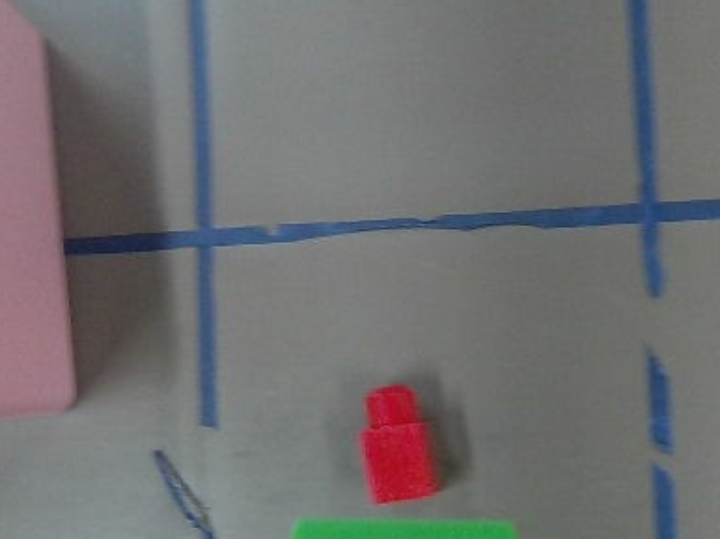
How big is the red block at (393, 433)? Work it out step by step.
Physical size ≈ 5.6 cm
Opposite edges: (385, 386), (405, 498)
Size in pixels = √((405 − 385)² + (498 − 386)²) = 114 px
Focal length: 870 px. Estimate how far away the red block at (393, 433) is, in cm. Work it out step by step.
Distance from the camera = focal length × physical size ÷ size in pixels = 870 × 5.6 ÷ 114 = 42.7 cm
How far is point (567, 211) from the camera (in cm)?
43.8
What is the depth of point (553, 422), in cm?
43.9
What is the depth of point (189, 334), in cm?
47.8
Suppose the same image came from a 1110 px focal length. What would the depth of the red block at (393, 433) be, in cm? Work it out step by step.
Distance from the camera = focal length × physical size ÷ size in pixels = 1110 × 5.6 ÷ 114 = 54.5 cm
